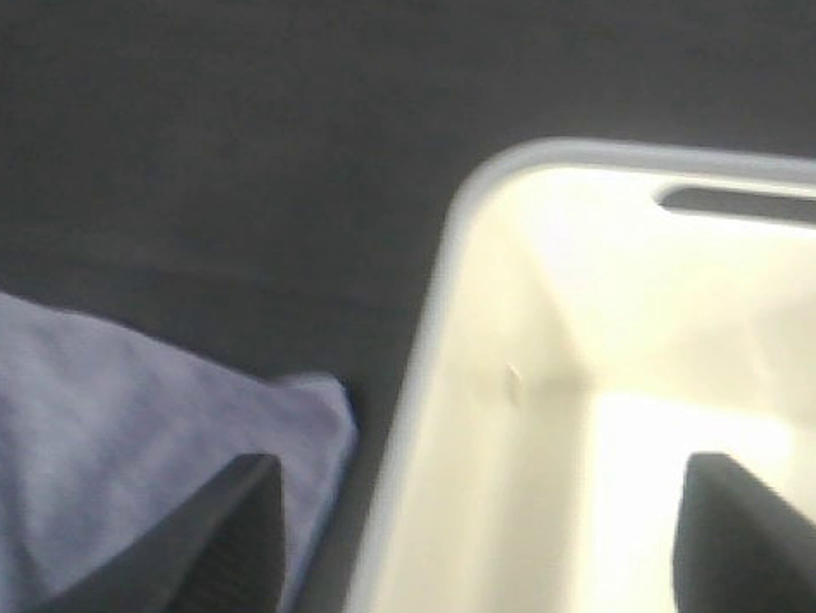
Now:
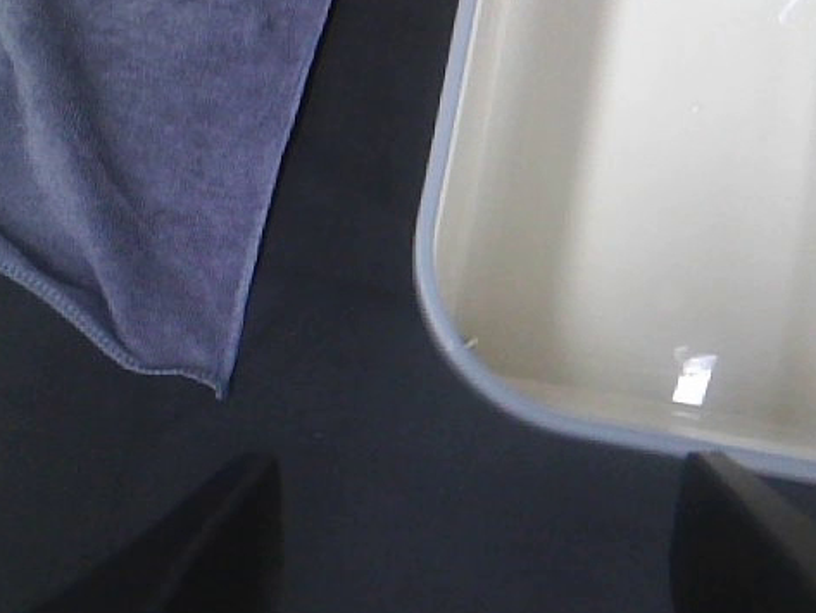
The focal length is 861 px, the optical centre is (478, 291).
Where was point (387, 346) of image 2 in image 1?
out of view
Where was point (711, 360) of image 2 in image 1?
out of view
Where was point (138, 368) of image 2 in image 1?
out of view
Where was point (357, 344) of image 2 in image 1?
out of view
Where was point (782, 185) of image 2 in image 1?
out of view
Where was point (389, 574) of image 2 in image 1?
out of view
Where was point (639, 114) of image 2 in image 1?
out of view
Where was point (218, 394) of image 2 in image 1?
out of view
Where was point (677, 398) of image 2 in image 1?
out of view
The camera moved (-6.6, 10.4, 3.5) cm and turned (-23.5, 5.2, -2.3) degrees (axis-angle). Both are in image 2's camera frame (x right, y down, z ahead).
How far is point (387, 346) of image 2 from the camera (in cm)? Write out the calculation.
Match in image 1: out of view, so can't triangulate
Estimated depth: about 42.6 cm
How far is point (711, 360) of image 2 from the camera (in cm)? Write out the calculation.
Match in image 1: out of view, so can't triangulate
Estimated depth: about 44.1 cm
